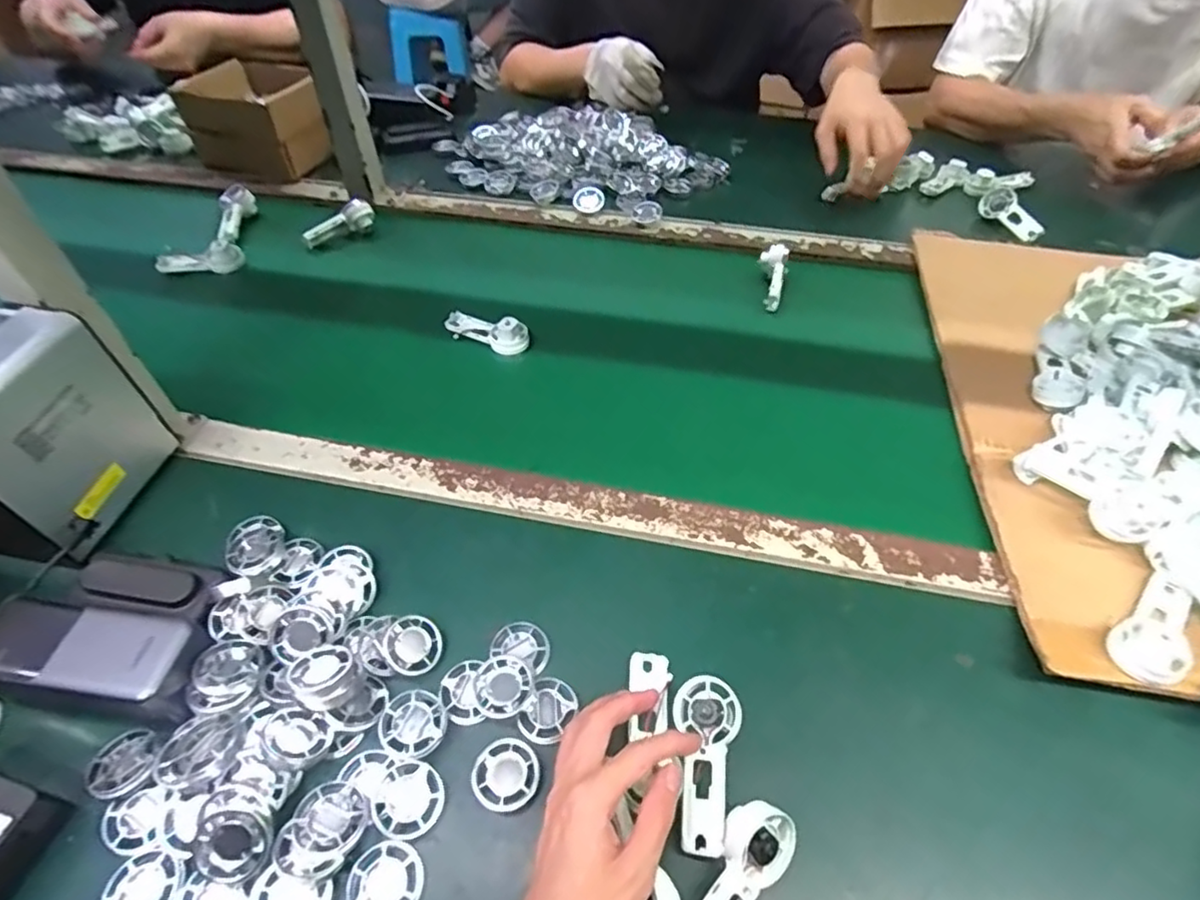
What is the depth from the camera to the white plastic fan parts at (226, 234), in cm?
79.1
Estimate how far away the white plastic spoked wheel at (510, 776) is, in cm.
38.2
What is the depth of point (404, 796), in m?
0.361
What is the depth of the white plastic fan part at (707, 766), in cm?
37.2
